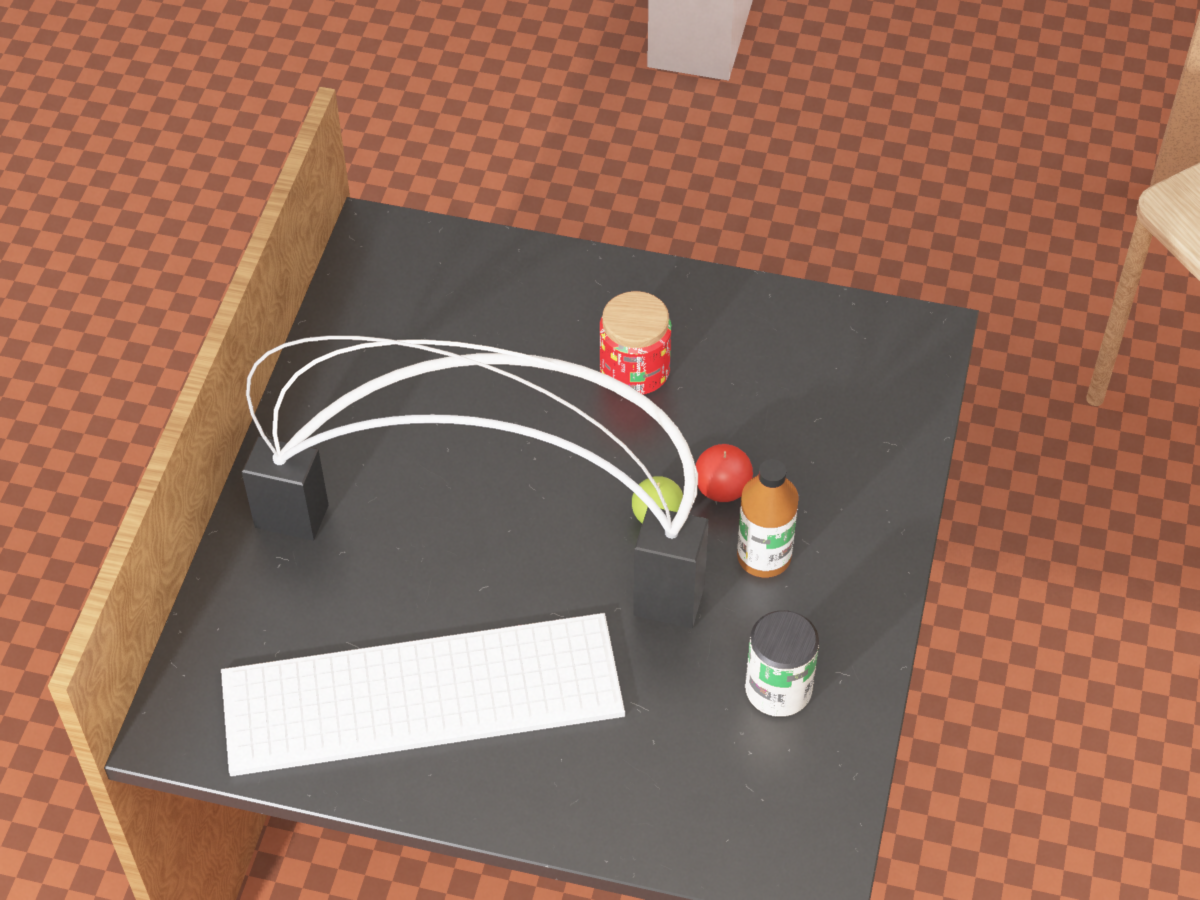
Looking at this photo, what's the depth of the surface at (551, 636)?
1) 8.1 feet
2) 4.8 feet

1

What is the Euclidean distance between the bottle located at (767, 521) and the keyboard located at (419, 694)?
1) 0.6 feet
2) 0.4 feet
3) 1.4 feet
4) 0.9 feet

3

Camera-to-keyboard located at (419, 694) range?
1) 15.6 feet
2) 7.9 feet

2

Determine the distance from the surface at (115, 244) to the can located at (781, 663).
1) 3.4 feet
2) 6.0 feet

2

